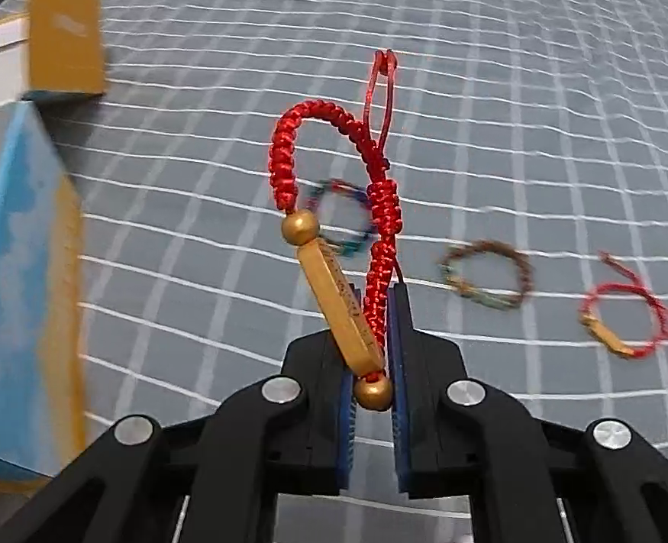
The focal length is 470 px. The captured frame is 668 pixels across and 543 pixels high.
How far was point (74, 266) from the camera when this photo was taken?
0.31 metres

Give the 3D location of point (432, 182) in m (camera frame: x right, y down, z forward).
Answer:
(0.078, -0.069, 0.360)

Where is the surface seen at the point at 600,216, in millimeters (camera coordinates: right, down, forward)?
(212, -37, 332)

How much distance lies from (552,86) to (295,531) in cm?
47.2

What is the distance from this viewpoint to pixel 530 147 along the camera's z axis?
38.2cm

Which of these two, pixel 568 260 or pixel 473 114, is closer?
pixel 568 260

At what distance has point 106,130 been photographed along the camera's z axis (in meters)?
0.41

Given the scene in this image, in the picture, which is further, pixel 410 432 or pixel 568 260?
pixel 568 260

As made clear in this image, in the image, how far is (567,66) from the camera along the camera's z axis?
1.507 ft

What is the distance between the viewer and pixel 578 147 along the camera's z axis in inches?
14.96

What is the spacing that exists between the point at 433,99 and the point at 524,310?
0.24 metres

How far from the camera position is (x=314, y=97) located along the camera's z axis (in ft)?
1.40

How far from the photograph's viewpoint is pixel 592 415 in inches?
9.77

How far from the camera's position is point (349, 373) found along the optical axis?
91 millimetres

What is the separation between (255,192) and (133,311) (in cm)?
13.1

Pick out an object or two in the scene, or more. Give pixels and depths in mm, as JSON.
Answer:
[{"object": "gold bar", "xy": [339, 307], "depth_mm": 91}]

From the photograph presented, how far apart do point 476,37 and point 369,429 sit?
1.507ft

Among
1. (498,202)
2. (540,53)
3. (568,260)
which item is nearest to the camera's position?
(568,260)
